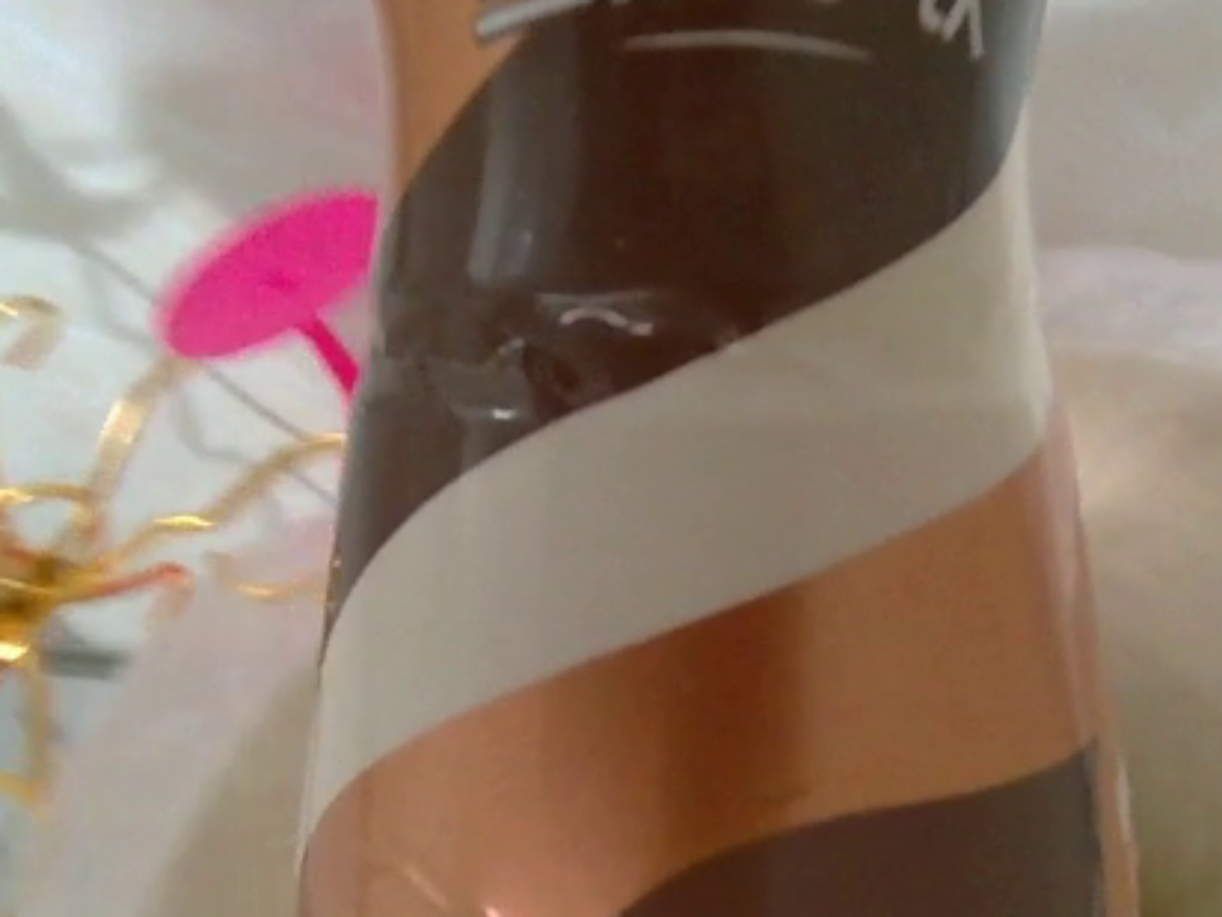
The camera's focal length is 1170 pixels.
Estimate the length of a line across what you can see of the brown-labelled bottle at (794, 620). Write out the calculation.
True span ≈ 4.3 cm
Edge pixels: (327, 620), (1090, 620)
Span in the image = 1090 − 327 = 763 px
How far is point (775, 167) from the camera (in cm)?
5.8
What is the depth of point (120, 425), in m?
0.53
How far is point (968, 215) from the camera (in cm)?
6.3
